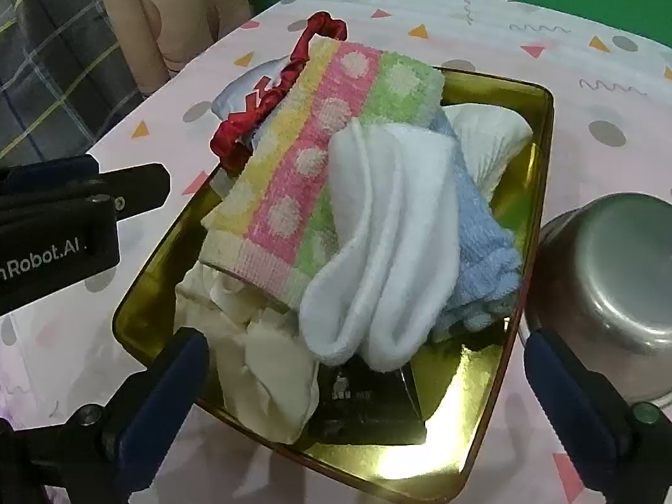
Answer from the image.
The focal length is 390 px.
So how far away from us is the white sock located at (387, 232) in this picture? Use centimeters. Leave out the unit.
11.8
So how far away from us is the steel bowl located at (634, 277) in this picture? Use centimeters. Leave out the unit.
14.4
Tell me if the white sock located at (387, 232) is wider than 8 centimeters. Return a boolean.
False
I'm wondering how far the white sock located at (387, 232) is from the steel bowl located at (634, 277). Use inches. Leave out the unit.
4.7
